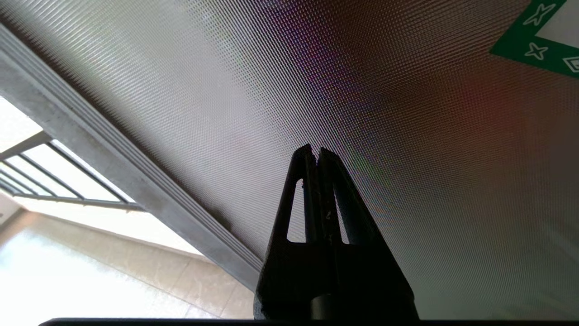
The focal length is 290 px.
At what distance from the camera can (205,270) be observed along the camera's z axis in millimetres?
2031

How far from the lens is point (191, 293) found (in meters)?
1.950

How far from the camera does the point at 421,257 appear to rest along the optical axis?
46.9cm
